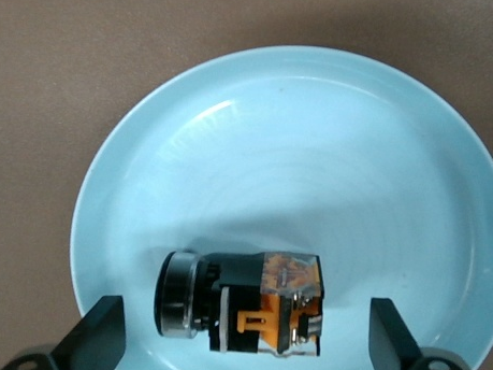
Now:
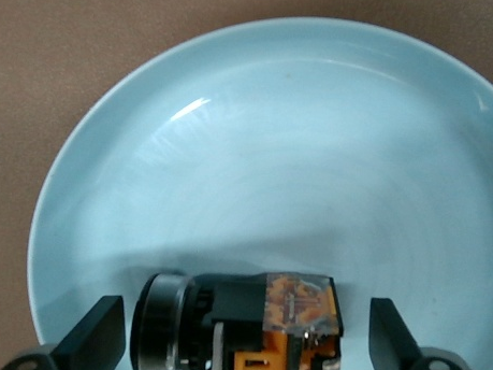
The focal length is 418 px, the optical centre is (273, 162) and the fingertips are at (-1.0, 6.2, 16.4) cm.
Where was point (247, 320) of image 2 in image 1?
[247, 285]
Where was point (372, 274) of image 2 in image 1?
[351, 252]
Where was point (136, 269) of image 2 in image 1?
[157, 248]
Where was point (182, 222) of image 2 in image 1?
[194, 208]
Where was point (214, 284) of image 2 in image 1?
[221, 260]
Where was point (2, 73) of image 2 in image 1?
[48, 87]
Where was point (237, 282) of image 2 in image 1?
[240, 259]
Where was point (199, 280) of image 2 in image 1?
[208, 257]
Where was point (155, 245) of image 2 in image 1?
[172, 228]
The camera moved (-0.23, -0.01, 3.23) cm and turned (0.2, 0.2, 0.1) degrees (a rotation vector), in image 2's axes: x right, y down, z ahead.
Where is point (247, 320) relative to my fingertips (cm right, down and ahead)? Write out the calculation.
Match in image 1: (247, 285)
Lens distortion: small
With the camera's turn undone = (247, 285) rotated by (-0.2, -0.2, -0.1) degrees = (246, 287)
Parallax in y = 287 - 320 = -33 px
Pixels from centre = 287 - 162 = 125 px
Depth = (focal length * move down - pixels from centre * move ahead) / parallax = (418 * (-0.01) - 125 * 3.23) / (-33) = (-4.18 - 403.75) / (-33) = -407.93 / (-33) = 12.4 cm
Right of the camera = (x - centre x) * depth / focal length = (247 - 273) * 12.4 / 418 = -0.8 cm
Down from the camera = (y - centre y) * depth / focal length = (320 - 162) * 12.4 / 418 = 4.7 cm
From the fingertips = (right, down, depth) - fingertips = (-0.8, 4.7, 12.4) - (-1.0, 6.2, 16.4) = (0.2, -1.5, -4.0) cm
Would the fingertips close on that exact spot? no
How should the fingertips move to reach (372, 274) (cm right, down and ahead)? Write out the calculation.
Match in image 1: (351, 252)
Lens distortion: small
With the camera's turn undone = (351, 252) rotated by (-0.2, -0.2, -0.1) degrees = (350, 253)
Parallax in x = 350 - 372 = -22 px
Pixels from centre = 350 - 273 = 77 px
Depth = (focal length * move right - pixels from centre * move ahead) / parallax = (418 * (-0.23) - 77 * 3.23) / (-22) = (-96.14 - 248.71) / (-22) = -344.85 / (-22) = 15.7 cm
Right of the camera = (x - centre x) * depth / focal length = (372 - 273) * 15.7 / 418 = 3.7 cm
Down from the camera = (y - centre y) * depth / focal length = (274 - 162) * 15.7 / 418 = 4.2 cm
From the fingertips = (right, down, depth) - fingertips = (3.7, 4.2, 15.7) - (-1.0, 6.2, 16.4) = (4.7, -2.0, -0.7) cm
Would the fingertips close on that exact spot? no
